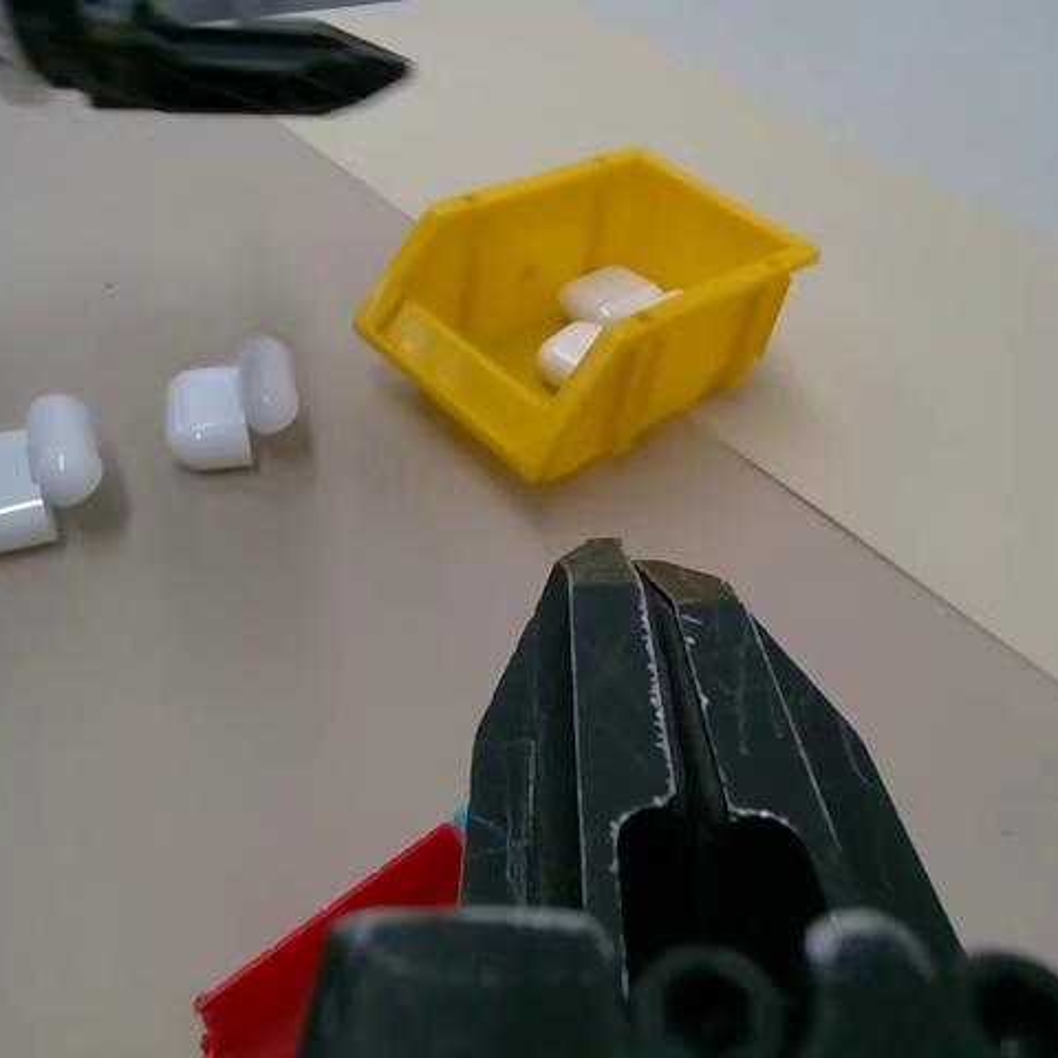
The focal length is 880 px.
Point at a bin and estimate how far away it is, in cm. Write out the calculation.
Position in the image: (461, 307)
Opposite edges: (434, 204), (711, 389)
Apparent size = √((711 − 434)² + (389 − 204)²) = 333 px
True size ≈ 14.5 cm
Depth = focal length × true size ÷ apparent size = 880 × 14.5 ÷ 333 = 38.3 cm
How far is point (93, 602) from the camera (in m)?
0.29
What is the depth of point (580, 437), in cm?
34.0
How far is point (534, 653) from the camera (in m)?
0.07
